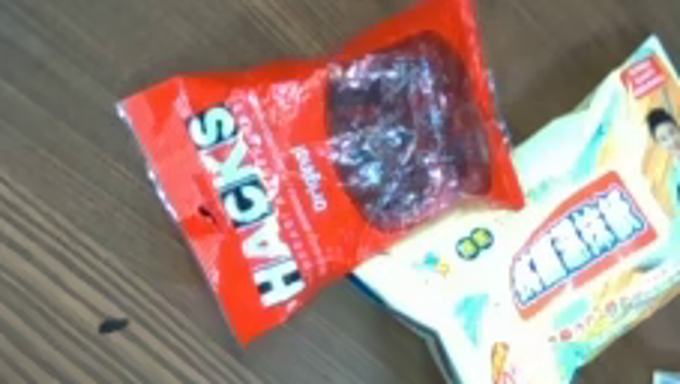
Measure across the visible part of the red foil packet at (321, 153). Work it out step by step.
True span ≈ 15.3 cm
Edges: (182, 223), (487, 70)
Apparent span = √((487 − 182)² + (223 − 70)²) = 341 px
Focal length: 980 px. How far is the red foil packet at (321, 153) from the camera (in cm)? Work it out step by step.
Distance = focal length × true span / apparent span = 980 × 15.3 / 341 = 44.0 cm
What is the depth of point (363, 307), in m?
0.465
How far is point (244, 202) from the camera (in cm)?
40.9
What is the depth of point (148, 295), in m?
0.418
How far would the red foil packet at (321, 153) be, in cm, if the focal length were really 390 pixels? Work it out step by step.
Distance = focal length × true span / apparent span = 390 × 15.3 / 341 = 17.5 cm
